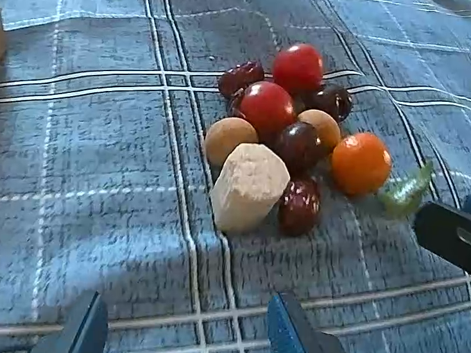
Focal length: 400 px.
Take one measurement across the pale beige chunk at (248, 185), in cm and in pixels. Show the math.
Real size ~ 4.5 cm
Edge pixels: (223, 233), (269, 148)
Apparent size = sqrt((269 - 223)**2 + (233 - 148)**2) = 97 px
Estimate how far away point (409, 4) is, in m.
0.354
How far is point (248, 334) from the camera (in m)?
0.162
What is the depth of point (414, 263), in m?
0.186
